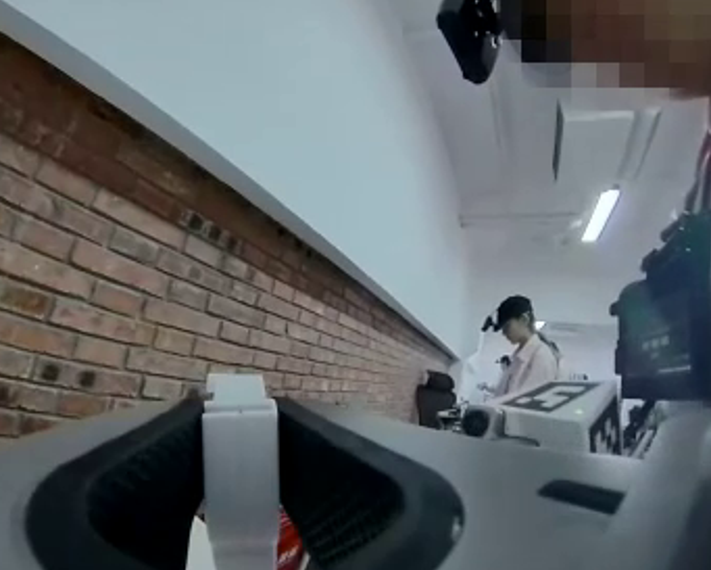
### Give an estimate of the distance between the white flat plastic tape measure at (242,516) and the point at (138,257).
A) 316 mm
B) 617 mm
B

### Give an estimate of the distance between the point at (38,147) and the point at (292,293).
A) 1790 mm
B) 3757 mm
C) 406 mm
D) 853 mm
D

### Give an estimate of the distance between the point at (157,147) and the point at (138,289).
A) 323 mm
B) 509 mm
A

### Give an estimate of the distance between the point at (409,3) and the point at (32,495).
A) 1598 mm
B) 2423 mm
B

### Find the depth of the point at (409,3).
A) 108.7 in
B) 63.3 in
B

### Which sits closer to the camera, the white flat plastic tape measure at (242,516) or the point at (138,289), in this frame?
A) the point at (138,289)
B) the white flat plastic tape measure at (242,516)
B

